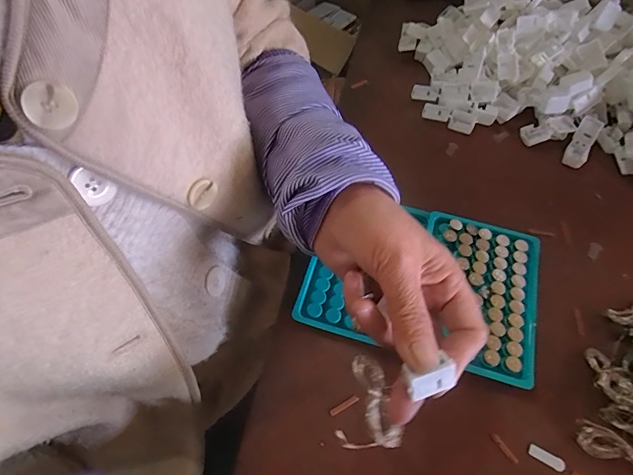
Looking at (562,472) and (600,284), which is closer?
(562,472)

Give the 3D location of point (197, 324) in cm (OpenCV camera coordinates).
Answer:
(-9.2, 6.7, 30.4)

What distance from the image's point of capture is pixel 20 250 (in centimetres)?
18.7

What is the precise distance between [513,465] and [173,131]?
319 millimetres

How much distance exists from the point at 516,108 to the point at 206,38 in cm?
33.2

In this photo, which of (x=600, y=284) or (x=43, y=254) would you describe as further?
(x=600, y=284)

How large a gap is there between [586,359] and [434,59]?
1.119ft

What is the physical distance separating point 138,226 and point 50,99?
8.9cm

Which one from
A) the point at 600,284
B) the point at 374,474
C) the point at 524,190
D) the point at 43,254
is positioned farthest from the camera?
the point at 524,190

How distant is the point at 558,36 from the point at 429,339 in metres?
0.388

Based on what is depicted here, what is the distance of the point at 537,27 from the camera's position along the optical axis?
424mm

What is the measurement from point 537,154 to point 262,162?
297 millimetres

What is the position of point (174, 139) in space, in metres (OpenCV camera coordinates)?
(-0.087, -0.060, 0.243)

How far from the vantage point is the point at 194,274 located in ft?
1.029

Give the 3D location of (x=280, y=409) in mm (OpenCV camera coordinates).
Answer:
(-27, 129, 296)

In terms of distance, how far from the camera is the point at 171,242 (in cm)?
27.9

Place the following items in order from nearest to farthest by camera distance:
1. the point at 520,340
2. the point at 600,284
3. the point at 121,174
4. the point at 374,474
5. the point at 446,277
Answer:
1. the point at 121,174
2. the point at 446,277
3. the point at 374,474
4. the point at 520,340
5. the point at 600,284

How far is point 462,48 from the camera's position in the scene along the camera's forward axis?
43.9 cm

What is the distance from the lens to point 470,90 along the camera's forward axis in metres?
0.425

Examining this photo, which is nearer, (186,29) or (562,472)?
(186,29)

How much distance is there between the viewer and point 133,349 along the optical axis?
0.785 feet

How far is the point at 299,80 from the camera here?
1.079ft

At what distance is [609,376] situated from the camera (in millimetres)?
296
